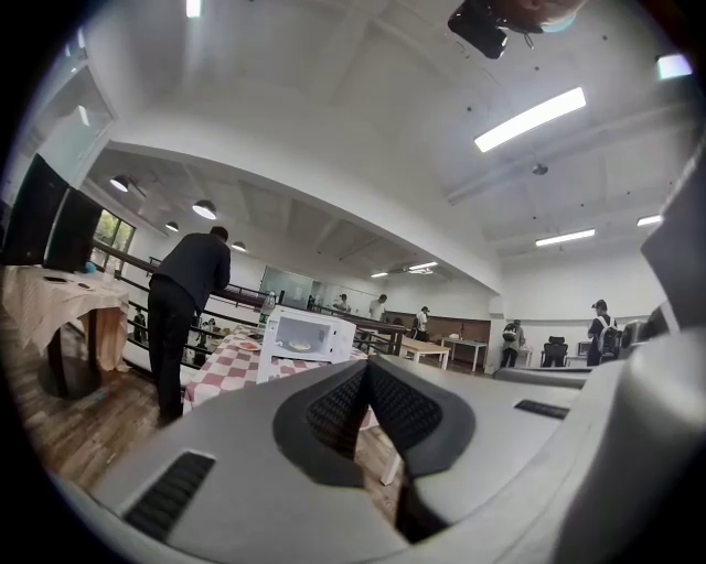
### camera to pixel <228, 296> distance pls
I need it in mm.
1067mm or so.

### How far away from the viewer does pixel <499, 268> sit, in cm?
I'd estimate 344cm.

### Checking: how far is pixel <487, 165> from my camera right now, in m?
Around 1.75m.

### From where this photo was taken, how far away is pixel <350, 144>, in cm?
Estimated at 175cm.

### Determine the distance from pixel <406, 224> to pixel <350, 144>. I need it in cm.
Straight line: 124cm.

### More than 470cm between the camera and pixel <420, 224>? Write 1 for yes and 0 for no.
0

